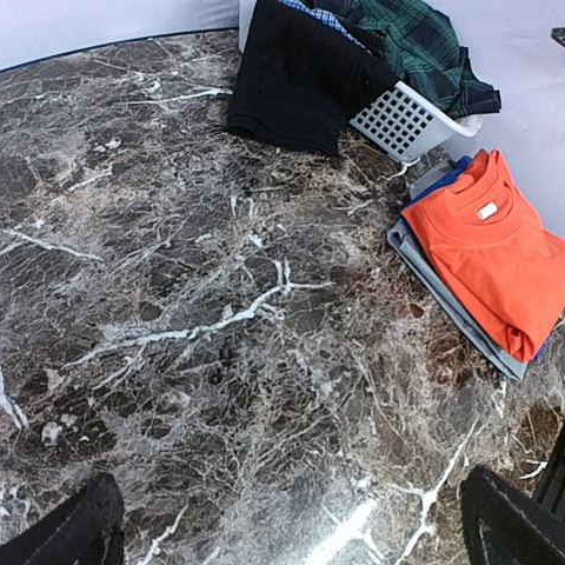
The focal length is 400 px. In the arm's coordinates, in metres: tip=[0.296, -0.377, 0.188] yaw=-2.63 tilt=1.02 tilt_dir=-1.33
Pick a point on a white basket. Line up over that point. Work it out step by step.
White basket: at (400, 123)
Spot straight below the gripper: (186, 498)
Offset right in the picture ≈ 0.188 m
Offset up in the picture ≈ 0.378 m
Picture right, in the arm's axes = (cos(yaw), sin(yaw)) = (cos(-2.63), sin(-2.63)) = (-0.872, -0.490)
Picture up, in the arm's axes = (-sin(yaw), cos(yaw)) = (0.490, -0.872)
Move = offset right · picture right + offset up · picture up = 0.188 · (-0.872, -0.490) + 0.378 · (0.490, -0.872) = (0.021, -0.422) m
Goal = tip + move = (0.296, -0.377) + (0.021, -0.422) = (0.317, -0.799) m
Distance to move = √(0.021² + (-0.422)²) = 0.423 m
Lined up before moving (within 0.02 m)? 0.423 ≥ 0.02, so no
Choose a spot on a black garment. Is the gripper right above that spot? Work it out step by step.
Black garment: at (306, 79)
Spot straight below the gripper: (186, 498)
Offset right in the picture ≈ 0.075 m
Offset up in the picture ≈ 0.415 m
Picture right, in the arm's axes = (cos(yaw), sin(yaw)) = (cos(-2.63), sin(-2.63)) = (-0.872, -0.490)
Picture up, in the arm's axes = (-sin(yaw), cos(yaw)) = (0.490, -0.872)
Move = offset right · picture right + offset up · picture up = 0.075 · (-0.872, -0.490) + 0.415 · (0.490, -0.872) = (0.138, -0.399) m
Goal = tip + move = (0.296, -0.377) + (0.138, -0.399) = (0.434, -0.776) m
Distance to move = √(0.138² + (-0.399)²) = 0.422 m
Lined up (within 0.02 m)? 0.422 ≥ 0.02, so no
